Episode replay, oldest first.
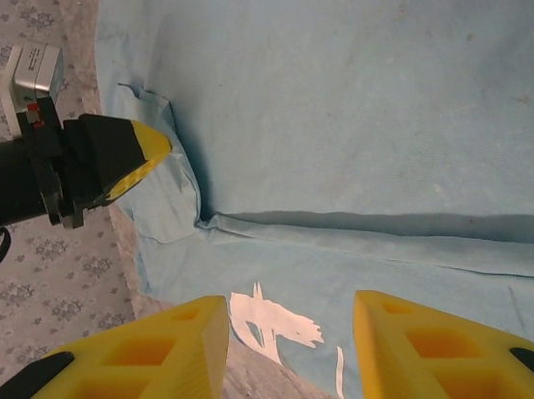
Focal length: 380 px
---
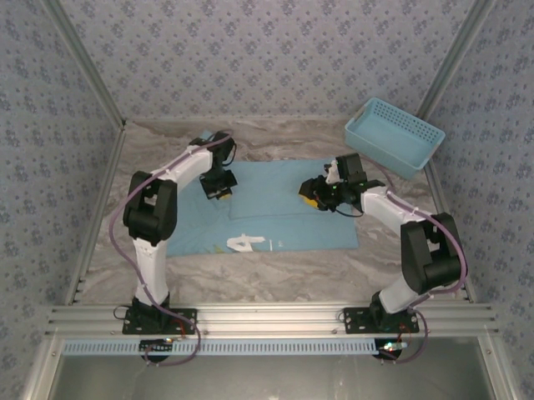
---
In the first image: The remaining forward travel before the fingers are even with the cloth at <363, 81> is 113 mm.
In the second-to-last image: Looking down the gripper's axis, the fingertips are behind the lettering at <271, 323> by 149 mm.
